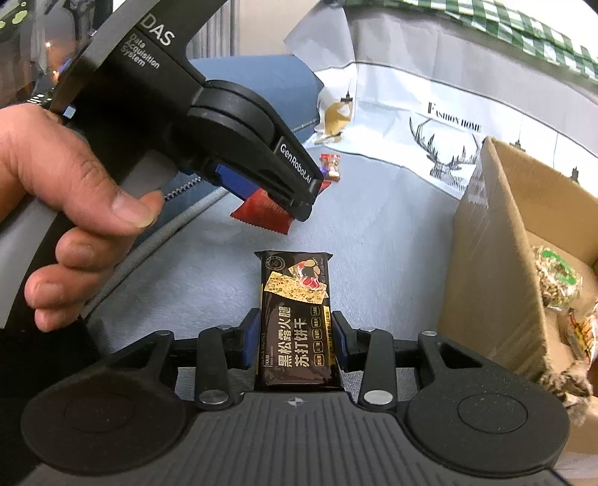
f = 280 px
farther item, the spot at pixel 290,383 vs the spot at pixel 309,37	The spot at pixel 309,37.
viewer distance to the spot at pixel 339,114	53.3cm.
foreground pick, the spot at pixel 349,105 vs the spot at pixel 329,345	The spot at pixel 329,345.
greater camera distance (the spot at pixel 380,101, the spot at pixel 274,368)	The spot at pixel 380,101.
